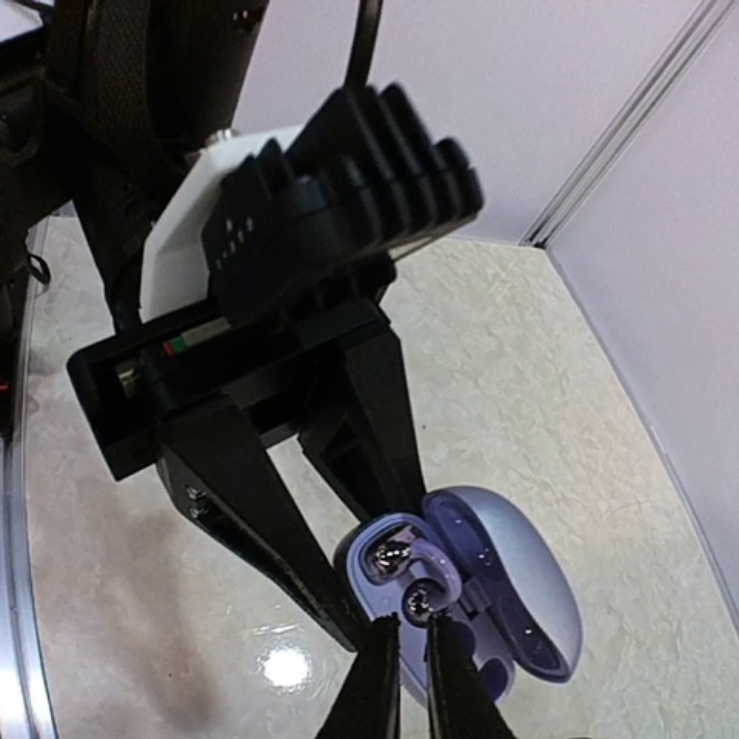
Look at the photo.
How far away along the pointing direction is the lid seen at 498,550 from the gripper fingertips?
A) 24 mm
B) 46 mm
A)
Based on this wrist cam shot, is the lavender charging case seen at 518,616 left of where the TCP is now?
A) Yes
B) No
B)
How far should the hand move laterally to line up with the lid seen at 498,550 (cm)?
Right by 2.0 cm
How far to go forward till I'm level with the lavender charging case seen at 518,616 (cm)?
1.7 cm
